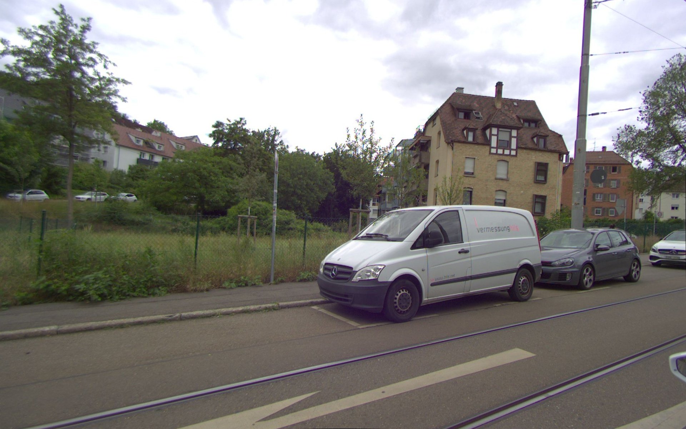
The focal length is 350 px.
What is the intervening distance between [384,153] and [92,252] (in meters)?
8.87

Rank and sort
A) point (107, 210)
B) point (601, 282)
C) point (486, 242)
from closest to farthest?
point (486, 242) < point (601, 282) < point (107, 210)

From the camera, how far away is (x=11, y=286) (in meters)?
6.08

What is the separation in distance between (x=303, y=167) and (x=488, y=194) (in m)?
26.1

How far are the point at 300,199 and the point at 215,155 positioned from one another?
1275cm

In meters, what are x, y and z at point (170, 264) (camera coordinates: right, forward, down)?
(-3.72, 7.49, 0.97)

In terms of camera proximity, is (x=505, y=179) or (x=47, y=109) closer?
(x=47, y=109)

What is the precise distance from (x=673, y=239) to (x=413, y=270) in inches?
544

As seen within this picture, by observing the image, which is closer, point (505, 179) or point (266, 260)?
point (266, 260)

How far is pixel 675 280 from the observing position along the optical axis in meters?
9.38

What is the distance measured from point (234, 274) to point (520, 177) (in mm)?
34838

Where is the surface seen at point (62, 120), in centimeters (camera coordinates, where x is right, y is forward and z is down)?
(-2204, 2735, -723)

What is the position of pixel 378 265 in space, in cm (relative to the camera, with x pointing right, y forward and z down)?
(49, 529, 70)

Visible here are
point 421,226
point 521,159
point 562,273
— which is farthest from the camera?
point 521,159

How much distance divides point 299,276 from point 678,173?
48.3m

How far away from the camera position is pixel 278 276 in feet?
27.8

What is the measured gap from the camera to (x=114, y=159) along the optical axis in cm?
6957

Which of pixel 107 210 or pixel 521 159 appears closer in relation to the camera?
pixel 107 210

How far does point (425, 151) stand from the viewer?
1602 inches

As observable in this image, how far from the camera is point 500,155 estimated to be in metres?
35.6

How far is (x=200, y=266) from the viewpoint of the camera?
24.9ft

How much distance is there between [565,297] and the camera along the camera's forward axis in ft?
23.2

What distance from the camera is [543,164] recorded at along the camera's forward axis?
117 ft
